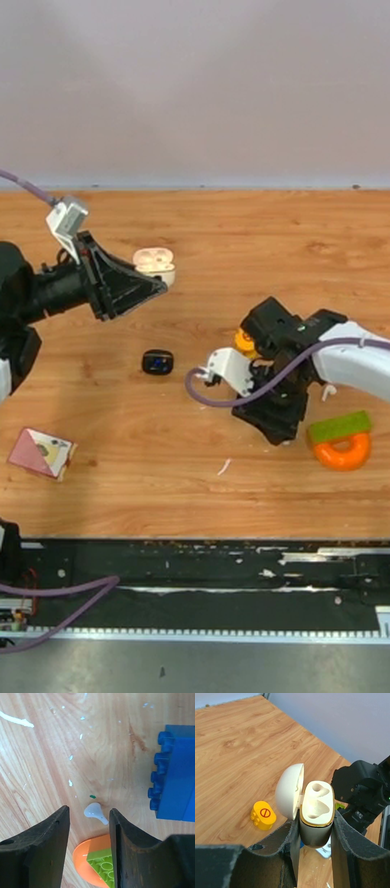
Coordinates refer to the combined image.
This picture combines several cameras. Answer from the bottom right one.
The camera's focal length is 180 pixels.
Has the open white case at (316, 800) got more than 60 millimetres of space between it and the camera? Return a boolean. true
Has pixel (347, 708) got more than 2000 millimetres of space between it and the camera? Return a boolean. false
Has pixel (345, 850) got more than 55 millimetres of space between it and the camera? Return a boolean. true
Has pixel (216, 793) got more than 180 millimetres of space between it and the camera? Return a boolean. true
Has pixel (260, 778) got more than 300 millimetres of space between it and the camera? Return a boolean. true
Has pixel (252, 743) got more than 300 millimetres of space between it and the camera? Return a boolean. true
